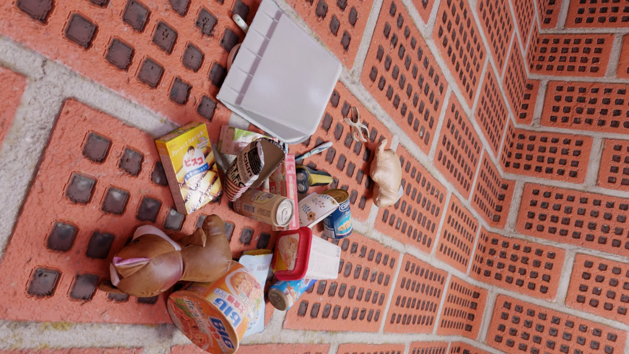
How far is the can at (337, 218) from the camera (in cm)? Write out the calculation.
Edges: (334, 188), (338, 239)
Real span ≈ 12.9 cm
Apparent span = √((338 - 334)² + (239 - 188)²) = 51 px
Focal length ≈ 450 px
Distance = focal length × real span / apparent span = 450 × 12.9 / 51 = 113.8 cm
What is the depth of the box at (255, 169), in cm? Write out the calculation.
Edges: (278, 141), (226, 196)
Real span ≈ 13.7 cm
Apparent span = √((278 - 226)² + (196 - 141)²) = 76 px
Distance = focal length × real span / apparent span = 450 × 13.7 / 76 = 81.1 cm
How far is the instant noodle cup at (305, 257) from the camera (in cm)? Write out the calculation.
Edges: (273, 252), (340, 252)
Real span ≈ 15.1 cm
Apparent span = 340 - 273 = 67 px
Distance = focal length × real span / apparent span = 450 × 15.1 / 67 = 101.4 cm
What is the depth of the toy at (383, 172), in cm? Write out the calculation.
Edges: (385, 138), (385, 207)
Real span ≈ 20.3 cm
Apparent span = 207 - 138 = 69 px
Distance = focal length × real span / apparent span = 450 × 20.3 / 69 = 132.4 cm
